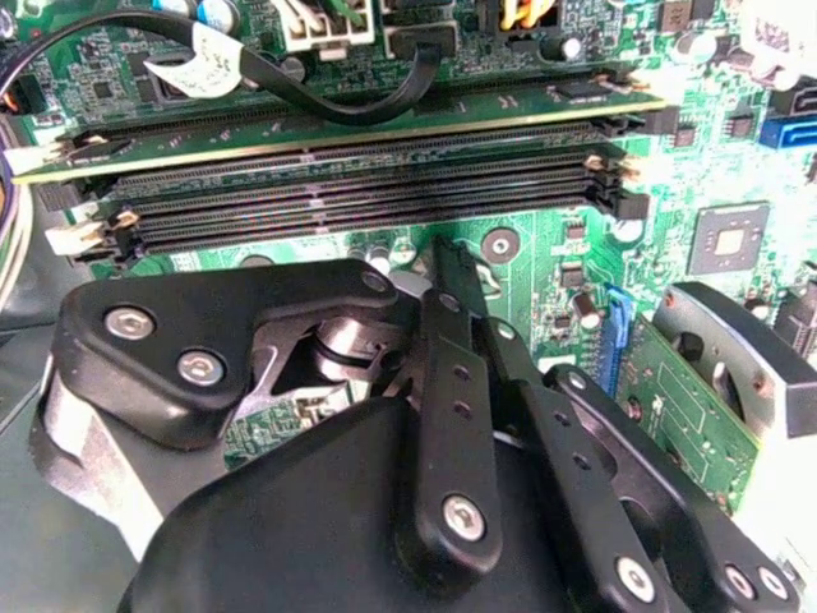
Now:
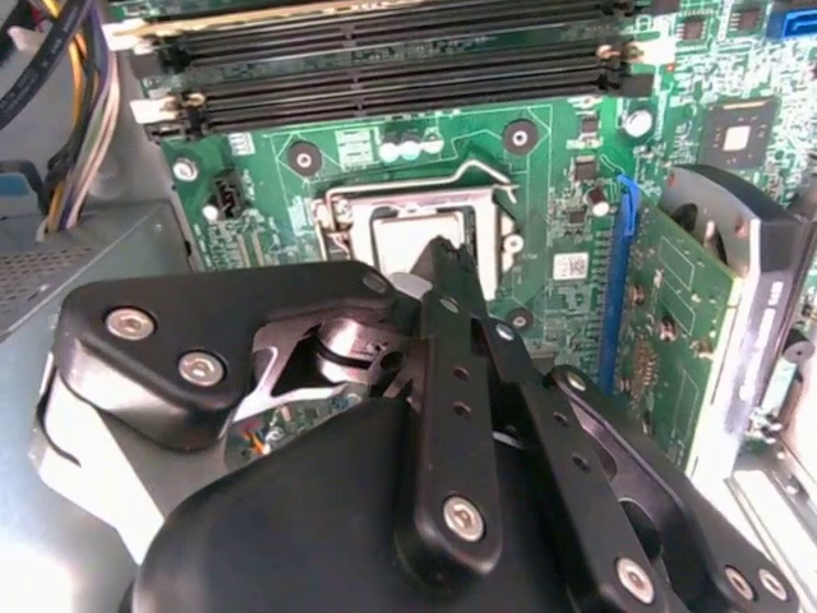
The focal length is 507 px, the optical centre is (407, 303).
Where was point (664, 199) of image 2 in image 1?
[660, 318]
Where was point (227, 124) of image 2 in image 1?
[167, 244]
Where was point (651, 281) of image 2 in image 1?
[649, 403]
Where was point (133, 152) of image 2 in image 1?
[58, 266]
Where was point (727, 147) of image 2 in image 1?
[719, 250]
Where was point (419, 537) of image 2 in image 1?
on the gripper
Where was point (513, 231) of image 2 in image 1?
hidden
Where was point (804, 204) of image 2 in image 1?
[801, 308]
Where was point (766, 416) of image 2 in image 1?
hidden
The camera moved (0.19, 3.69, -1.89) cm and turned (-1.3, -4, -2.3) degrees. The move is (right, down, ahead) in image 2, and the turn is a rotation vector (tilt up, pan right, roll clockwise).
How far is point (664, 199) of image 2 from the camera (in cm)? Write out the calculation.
Same point in image 1: (660, 318)
Lens distortion: small
Corrected for the turn = (660, 318) rotated by (1.3, 4, 2.3) degrees = (705, 318)
Parallax in y = 318 − 199 = 119 px
Pixels from centre = 318 − 303 = 15 px
Depth = (focal length × move down − pixels from centre × move ahead) / parallax = (507 × 3.69 − 15 × (-1.89)) / 119 = (1870.83 − (-28.35)) / 119 = 1899.18 / 119 = 16.0 cm
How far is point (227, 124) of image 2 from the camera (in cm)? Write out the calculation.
Same point in image 1: (167, 244)
Lens distortion: small
Corrected for the turn = (167, 244) rotated by (1.3, 4, 2.3) degrees = (211, 226)
Parallax in y = 226 − 124 = 102 px
Pixels from centre = 226 − 303 = -77 px
Depth = (focal length × move down − pixels from centre × move ahead) / parallax = (507 × 3.69 − (-77) × (-1.89)) / 102 = (1870.83 − 145.53) / 102 = 1725.3 / 102 = 16.9 cm
